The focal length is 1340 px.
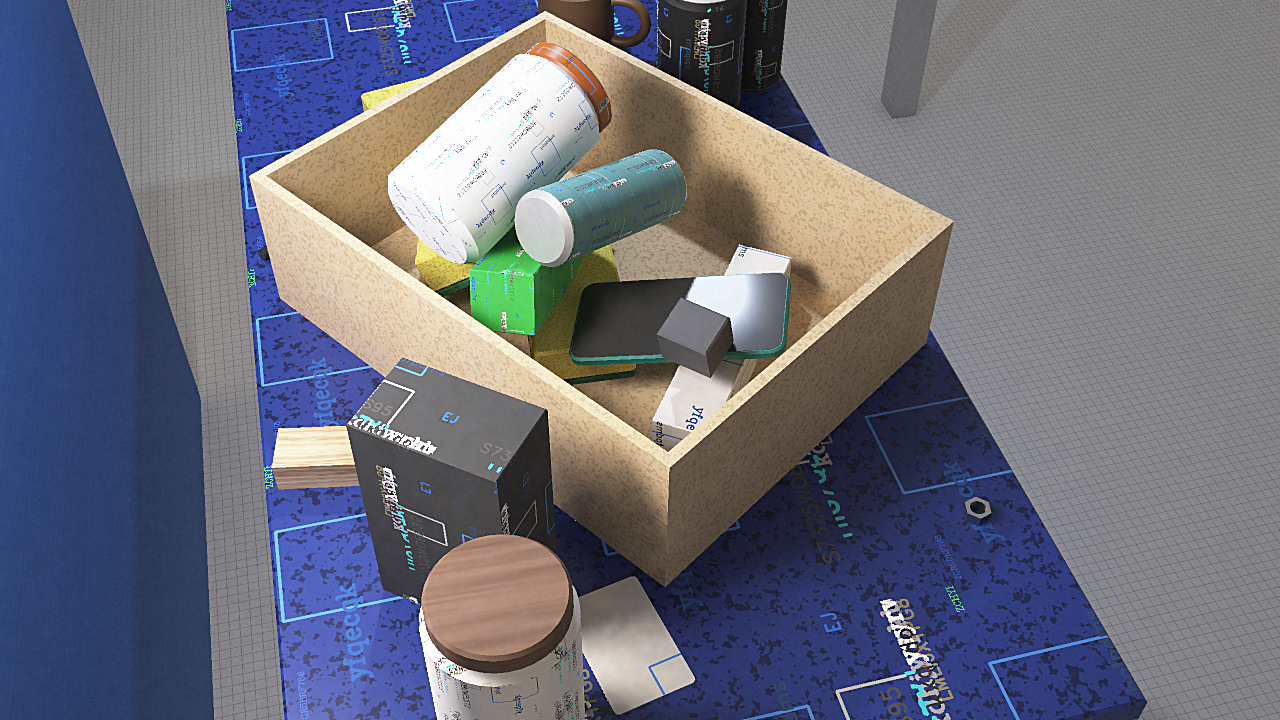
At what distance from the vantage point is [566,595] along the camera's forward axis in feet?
2.213

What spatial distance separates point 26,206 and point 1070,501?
148.3 cm

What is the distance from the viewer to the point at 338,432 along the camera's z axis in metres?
0.919

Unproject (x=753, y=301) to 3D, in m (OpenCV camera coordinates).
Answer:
(0.080, -0.041, 0.939)

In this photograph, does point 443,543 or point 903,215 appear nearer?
point 443,543

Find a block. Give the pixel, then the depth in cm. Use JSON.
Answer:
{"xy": [695, 337], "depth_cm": 88.7}

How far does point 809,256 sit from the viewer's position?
1.041m

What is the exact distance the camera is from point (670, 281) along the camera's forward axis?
0.969 meters

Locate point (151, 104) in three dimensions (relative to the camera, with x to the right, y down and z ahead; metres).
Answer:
(-0.987, -0.516, 2.705)

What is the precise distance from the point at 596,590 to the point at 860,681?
0.571 feet

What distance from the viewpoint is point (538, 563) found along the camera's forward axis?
27.09 inches

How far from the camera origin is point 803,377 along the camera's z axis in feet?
2.828

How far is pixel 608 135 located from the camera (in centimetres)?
113.4

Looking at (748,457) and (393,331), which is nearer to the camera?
(748,457)

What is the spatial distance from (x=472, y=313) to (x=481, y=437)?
0.195 meters

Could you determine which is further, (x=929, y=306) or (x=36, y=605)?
(x=36, y=605)

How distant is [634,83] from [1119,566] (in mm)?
1223

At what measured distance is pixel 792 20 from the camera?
115.82 inches

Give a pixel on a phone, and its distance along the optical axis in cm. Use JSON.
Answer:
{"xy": [645, 305], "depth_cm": 96.0}
